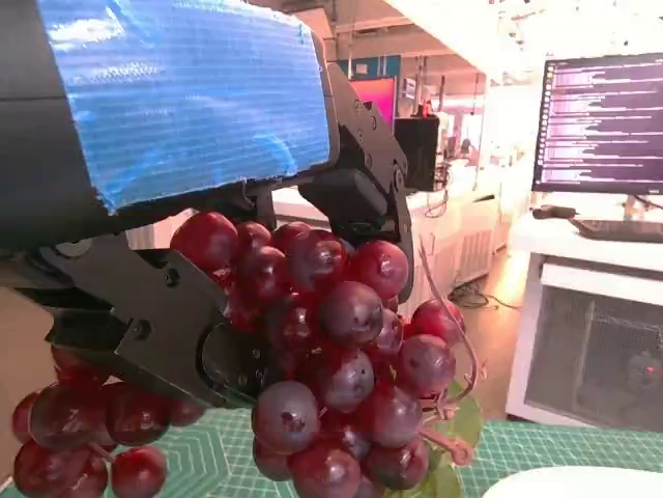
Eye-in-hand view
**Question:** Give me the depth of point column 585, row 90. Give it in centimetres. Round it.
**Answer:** 104 cm

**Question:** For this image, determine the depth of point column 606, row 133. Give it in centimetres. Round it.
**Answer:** 105 cm

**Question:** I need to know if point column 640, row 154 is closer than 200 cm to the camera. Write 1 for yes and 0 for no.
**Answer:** 1

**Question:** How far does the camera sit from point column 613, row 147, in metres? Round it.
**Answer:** 1.05 m

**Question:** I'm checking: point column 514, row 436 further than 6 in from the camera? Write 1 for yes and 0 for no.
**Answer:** 1

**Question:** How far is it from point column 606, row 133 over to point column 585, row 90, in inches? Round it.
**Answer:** 5 in

